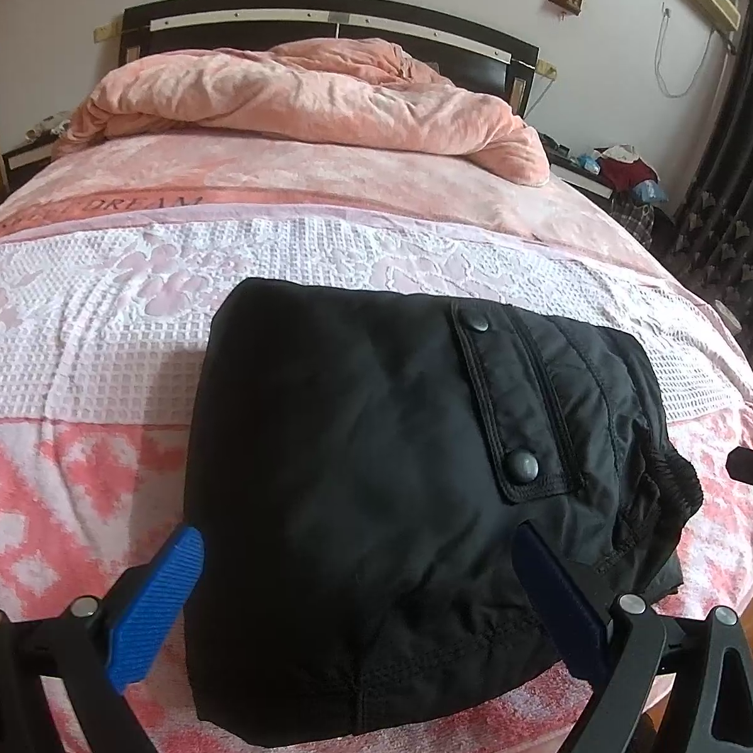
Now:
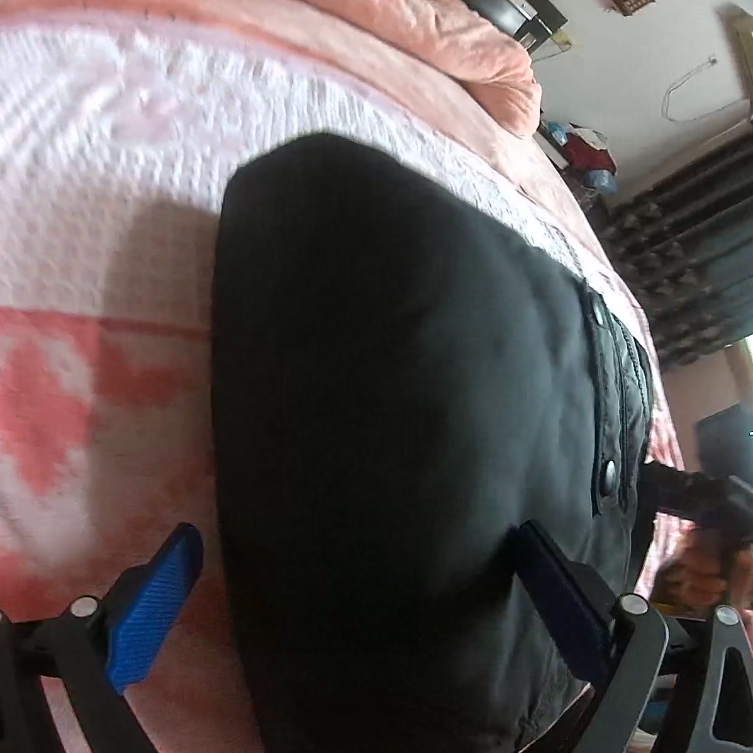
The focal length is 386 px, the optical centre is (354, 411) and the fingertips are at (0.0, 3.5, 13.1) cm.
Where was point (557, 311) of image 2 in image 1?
[402, 338]
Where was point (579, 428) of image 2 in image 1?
[435, 423]
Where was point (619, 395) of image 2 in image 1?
[539, 385]
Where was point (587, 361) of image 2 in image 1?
[457, 366]
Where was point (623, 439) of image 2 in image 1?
[557, 427]
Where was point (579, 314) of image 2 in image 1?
[444, 332]
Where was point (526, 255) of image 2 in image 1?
[368, 308]
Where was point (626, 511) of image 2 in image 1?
[589, 500]
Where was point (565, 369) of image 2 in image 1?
[411, 379]
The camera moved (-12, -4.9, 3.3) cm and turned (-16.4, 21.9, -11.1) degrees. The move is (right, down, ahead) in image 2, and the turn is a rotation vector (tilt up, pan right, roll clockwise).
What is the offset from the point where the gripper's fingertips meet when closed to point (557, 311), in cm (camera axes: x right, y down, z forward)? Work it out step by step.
In image 1: (402, 338)
Lens distortion: too large to triangulate
Estimated depth ≈ 14.1 cm
Right of the camera ≈ 8.4 cm
Down from the camera ≈ -4.2 cm
From the fingertips = (right, down, depth) − fingertips = (8.4, -4.2, 14.1) − (0.0, 3.5, 13.1) = (8.4, -7.7, 1.0) cm
Between the fingers? no
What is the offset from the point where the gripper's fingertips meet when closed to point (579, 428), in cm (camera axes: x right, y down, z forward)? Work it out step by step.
In image 1: (435, 423)
Lens distortion: too large to triangulate
Estimated depth ≈ 14.3 cm
Right of the camera ≈ 9.5 cm
Down from the camera ≈ 0.7 cm
From the fingertips = (right, down, depth) − fingertips = (9.5, 0.7, 14.3) − (0.0, 3.5, 13.1) = (9.5, -2.8, 1.2) cm
Between the fingers? no
